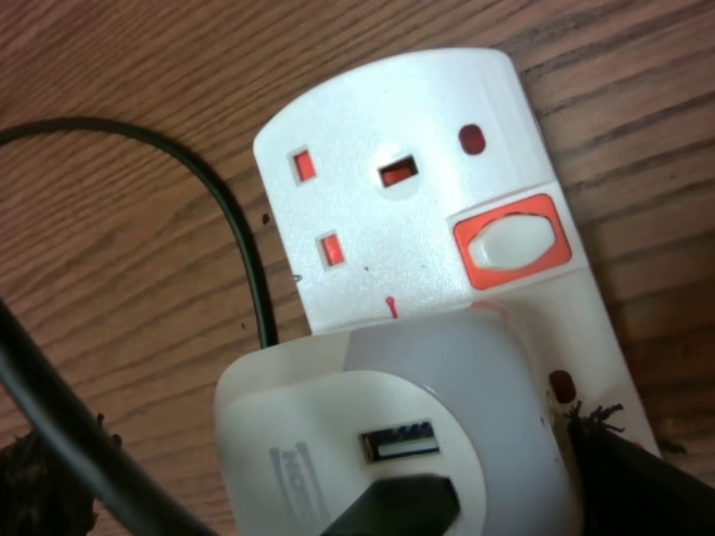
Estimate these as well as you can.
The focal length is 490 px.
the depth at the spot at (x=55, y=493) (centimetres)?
The spot at (x=55, y=493) sits about 7.8 cm away.
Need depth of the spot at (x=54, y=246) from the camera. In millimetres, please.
Maybe 199 mm.
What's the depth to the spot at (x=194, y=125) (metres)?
The camera is 0.164 m from the spot at (x=194, y=125).
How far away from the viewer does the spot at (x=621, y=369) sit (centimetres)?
About 10.1 cm from the camera.
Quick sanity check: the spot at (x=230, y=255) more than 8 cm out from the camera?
Yes
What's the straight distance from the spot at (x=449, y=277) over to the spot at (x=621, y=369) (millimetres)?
It comes to 39 mm.
